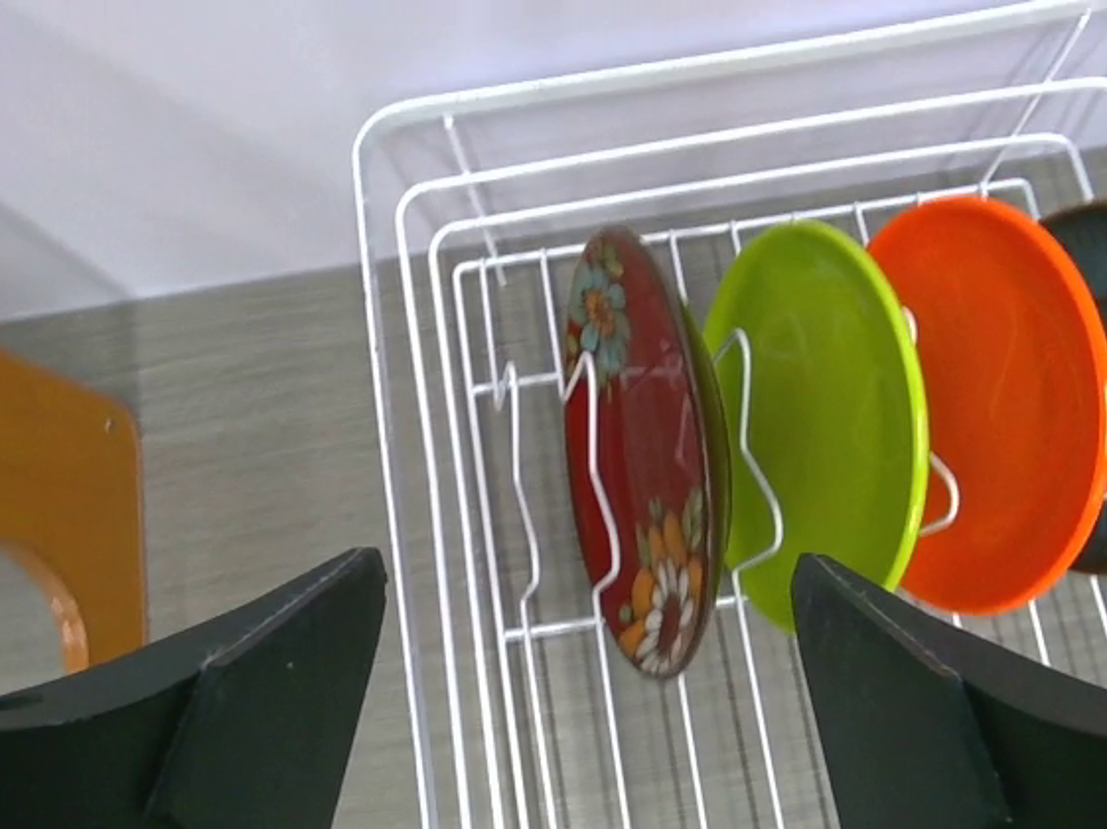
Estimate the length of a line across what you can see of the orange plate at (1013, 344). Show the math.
Physical span ~ 13.2 cm
Edge pixels: (981, 199), (1019, 604)
Span in the image = sqrt((1019 - 981)**2 + (604 - 199)**2) = 407 px
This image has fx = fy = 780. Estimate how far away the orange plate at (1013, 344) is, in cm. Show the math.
Distance from the camera = focal length * physical span / span in the image = 780 * 13.2 / 407 = 25.3 cm
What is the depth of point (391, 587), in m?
0.354
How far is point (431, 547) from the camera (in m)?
0.358
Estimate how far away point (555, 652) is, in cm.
34.6
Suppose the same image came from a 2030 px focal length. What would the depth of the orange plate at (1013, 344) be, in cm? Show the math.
Distance from the camera = focal length * physical span / span in the image = 2030 * 13.2 / 407 = 65.8 cm
